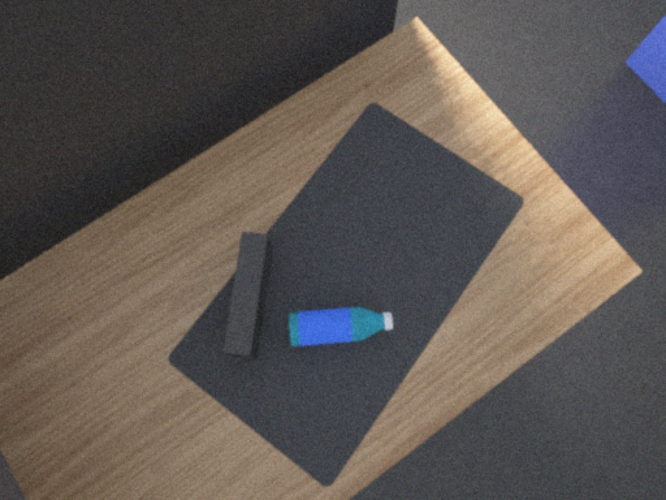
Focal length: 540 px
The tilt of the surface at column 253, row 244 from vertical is 90°.
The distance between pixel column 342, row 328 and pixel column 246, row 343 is 16 centimeters.
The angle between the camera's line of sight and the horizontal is 75°.
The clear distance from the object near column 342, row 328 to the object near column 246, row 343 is 5 centimeters.
